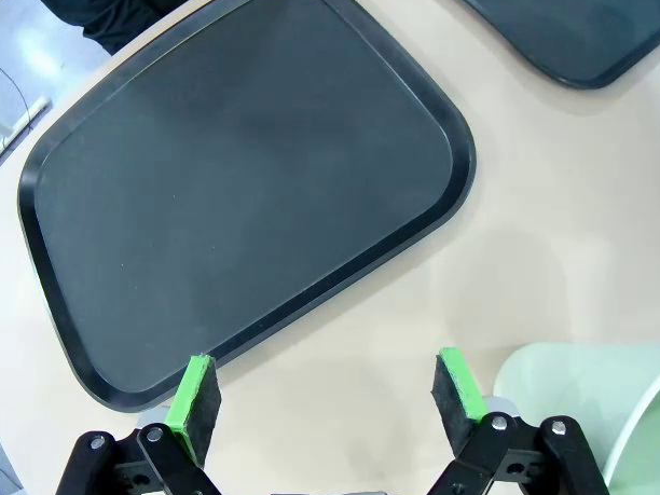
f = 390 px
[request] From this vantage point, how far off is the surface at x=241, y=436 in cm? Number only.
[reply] 24.4
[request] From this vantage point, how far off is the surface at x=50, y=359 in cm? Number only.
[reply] 26.8
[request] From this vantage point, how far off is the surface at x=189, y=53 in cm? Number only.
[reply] 28.9
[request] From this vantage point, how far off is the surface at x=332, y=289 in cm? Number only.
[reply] 24.1
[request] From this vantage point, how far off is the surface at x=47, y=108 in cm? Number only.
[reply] 136.0
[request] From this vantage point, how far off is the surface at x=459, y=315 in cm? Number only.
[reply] 24.2
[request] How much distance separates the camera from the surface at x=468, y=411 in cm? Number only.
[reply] 9.7
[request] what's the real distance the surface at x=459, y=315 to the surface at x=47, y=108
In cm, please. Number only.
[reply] 188.1
